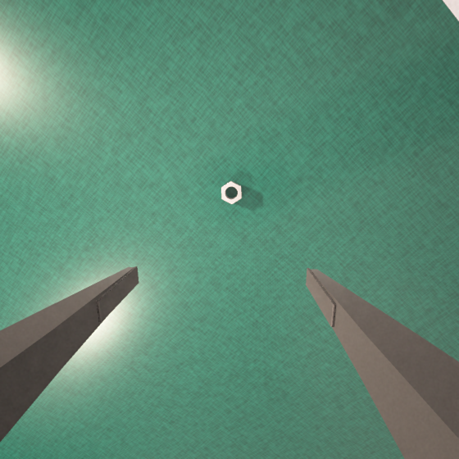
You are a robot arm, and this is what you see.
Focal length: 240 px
(1) What's the hand-relative offset to point column 147, row 43 (cm)? Roughly is fine.
Solution: left by 7, up by 17 and forward by 13
(2) fingertips—the nut distance (cm)? Roughly is fine. Leave out the unit.
Solution: 12
(3) Is point column 417, row 327 less than 20 centimeters away from the gripper tips or not? Yes or no?
Solution: No
(4) Estimate how much forward motion is left before the fingertips draw level with point column 164, row 62. Report lengths in cm. Roughly is fine. Leave out the unit.
Solution: 13
(5) How far vertically does point column 164, row 62 sit from the gripper's forward line, in the gripper's own frame (cm)? Roughly is fine.
Solution: up by 15
